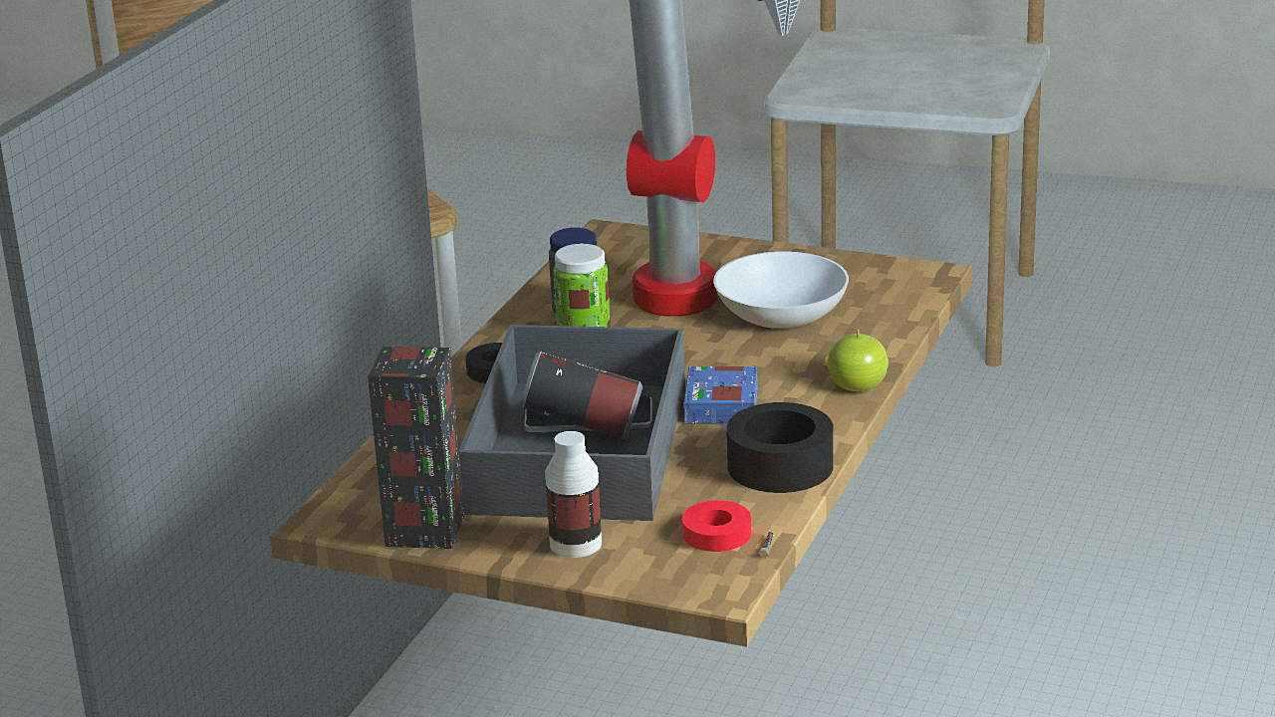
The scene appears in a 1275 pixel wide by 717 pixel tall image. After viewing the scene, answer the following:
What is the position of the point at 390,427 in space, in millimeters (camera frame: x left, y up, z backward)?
(246, -69, -2333)

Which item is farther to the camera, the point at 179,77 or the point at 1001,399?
the point at 1001,399

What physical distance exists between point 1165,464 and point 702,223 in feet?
4.13

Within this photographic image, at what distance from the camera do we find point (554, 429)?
2.60 meters

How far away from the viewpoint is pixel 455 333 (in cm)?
368.8

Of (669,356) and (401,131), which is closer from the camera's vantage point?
(669,356)

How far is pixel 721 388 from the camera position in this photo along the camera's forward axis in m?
2.62

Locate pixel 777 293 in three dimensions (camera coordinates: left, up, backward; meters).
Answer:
(-0.173, 0.080, -2.887)

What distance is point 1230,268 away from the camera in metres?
4.40

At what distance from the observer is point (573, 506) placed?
2.34 m

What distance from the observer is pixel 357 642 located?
321.5cm

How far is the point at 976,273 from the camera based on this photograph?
14.524 ft

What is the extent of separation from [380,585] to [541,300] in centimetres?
57.1

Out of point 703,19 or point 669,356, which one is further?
point 703,19

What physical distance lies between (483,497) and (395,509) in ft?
0.34

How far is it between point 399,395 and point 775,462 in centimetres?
40.9

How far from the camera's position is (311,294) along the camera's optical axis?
9.710 ft
